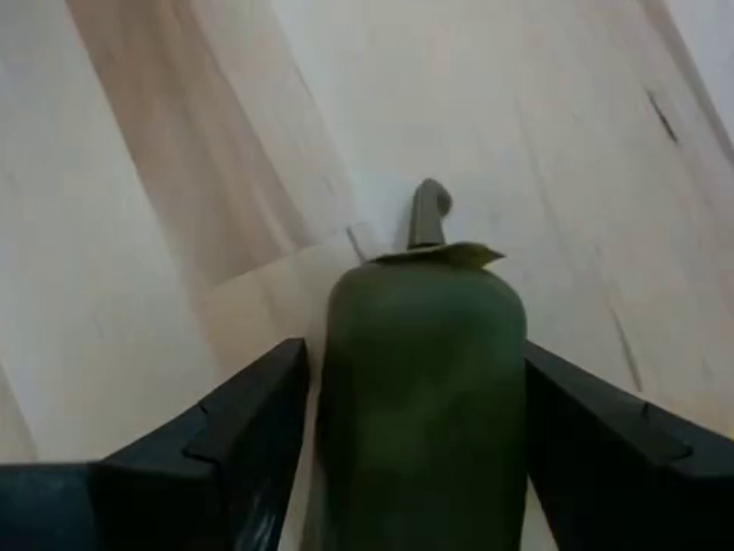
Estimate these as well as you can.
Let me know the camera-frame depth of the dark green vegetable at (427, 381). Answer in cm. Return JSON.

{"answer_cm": 8.7}

